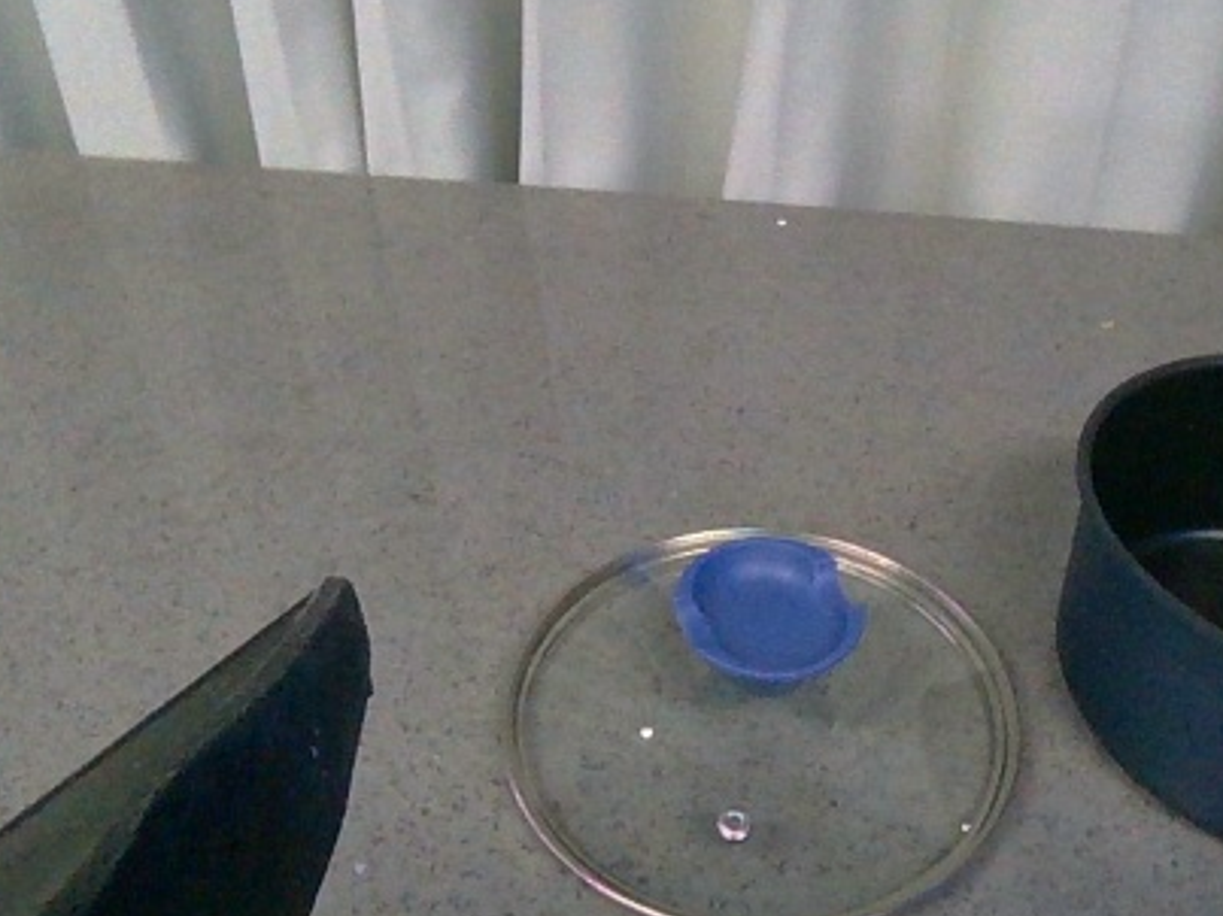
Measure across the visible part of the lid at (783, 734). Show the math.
Actual span ≈ 16.4 cm
Edges: (514, 734), (1018, 734)
Apparent span = 1018 - 514 = 504 px
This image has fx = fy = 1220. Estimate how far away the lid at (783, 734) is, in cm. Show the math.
Distance from the camera = focal length × actual span / apparent span = 1220 × 16.4 / 504 = 39.7 cm
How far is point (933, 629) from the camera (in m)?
0.437
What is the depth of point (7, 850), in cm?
6.9
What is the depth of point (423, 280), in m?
0.665
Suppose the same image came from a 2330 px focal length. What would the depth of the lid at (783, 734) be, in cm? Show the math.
Distance from the camera = focal length × actual span / apparent span = 2330 × 16.4 / 504 = 75.8 cm
